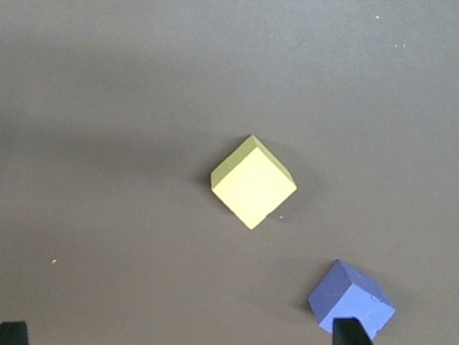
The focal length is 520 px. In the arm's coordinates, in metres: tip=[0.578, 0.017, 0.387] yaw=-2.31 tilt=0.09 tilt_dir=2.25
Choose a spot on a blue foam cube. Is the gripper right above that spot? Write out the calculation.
Blue foam cube: at (347, 295)
Spot straight below the gripper: (206, 120)
Error right in the picture: about 0.143 m
Error up in the picture: about -0.175 m
Picture right, in the arm's axes = (cos(yaw), sin(yaw)) = (cos(-2.31), sin(-2.31)) = (-0.674, -0.739)
Picture up, in the arm's axes = (-sin(yaw), cos(yaw)) = (0.739, -0.674)
Move = error right * picture right + error up * picture up = 0.143 * (-0.674, -0.739) + (-0.175) * (0.739, -0.674) = (-0.226, 0.012) m
Goal = tip + move = (0.578, 0.017) + (-0.226, 0.012) = (0.352, 0.029) m
Length of the move = sqrt((-0.226)^2 + 0.012^2) = 0.226 m
Lined up (within 0.02 m)? 0.226 >= 0.02, so no
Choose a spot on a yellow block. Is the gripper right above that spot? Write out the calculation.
Yellow block: at (253, 183)
Spot straight below the gripper: (206, 120)
Error right in the picture: about 0.046 m
Error up in the picture: about -0.053 m
Picture right, in the arm's axes = (cos(yaw), sin(yaw)) = (cos(-2.31), sin(-2.31)) = (-0.674, -0.739)
Picture up, in the arm's axes = (-sin(yaw), cos(yaw)) = (0.739, -0.674)
Move = error right * picture right + error up * picture up = 0.046 * (-0.674, -0.739) + (-0.053) * (0.739, -0.674) = (-0.070, 0.002) m
Goal = tip + move = (0.578, 0.017) + (-0.070, 0.002) = (0.508, 0.019) m
Length of the move = sqrt((-0.070)^2 + 0.002^2) = 0.070 m
Lined up (within 0.02 m)? 0.070 >= 0.02, so no
